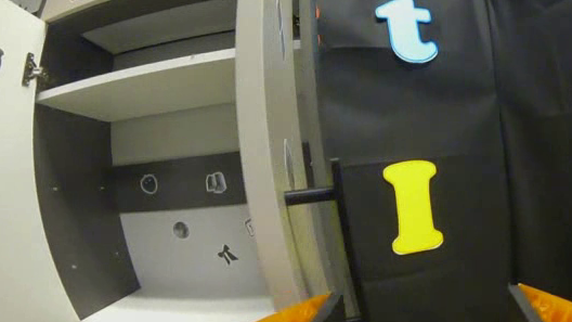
Input: What's the camera's distance to the spot at [388, 46] in cm? Just the number.
Output: 110
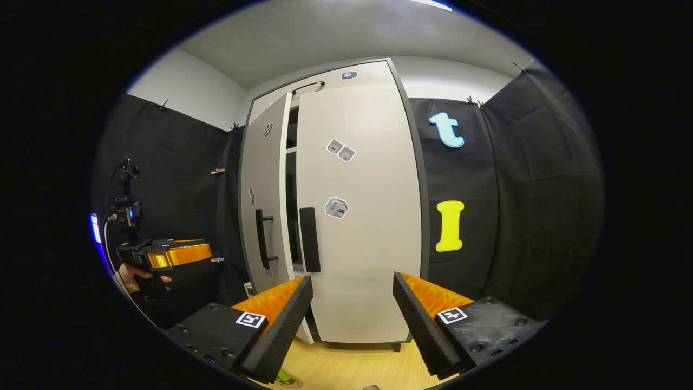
Input: What's the camera's distance to the spot at [464, 246] in cm? Just the number.
Output: 83
